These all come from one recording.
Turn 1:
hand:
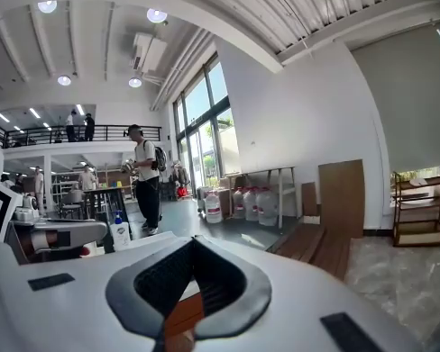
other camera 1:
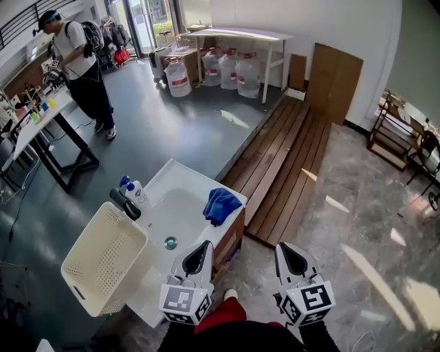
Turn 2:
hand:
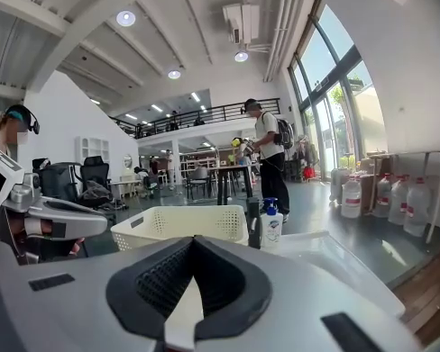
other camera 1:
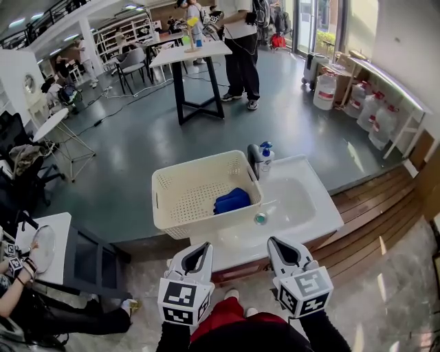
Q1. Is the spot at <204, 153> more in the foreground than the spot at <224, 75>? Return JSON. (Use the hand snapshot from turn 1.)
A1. {"estimate": false}

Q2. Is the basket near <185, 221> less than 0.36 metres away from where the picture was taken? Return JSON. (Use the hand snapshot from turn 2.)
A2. {"estimate": false}

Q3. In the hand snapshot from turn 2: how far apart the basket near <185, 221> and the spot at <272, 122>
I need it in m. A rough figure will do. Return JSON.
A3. {"estimate_m": 1.6}

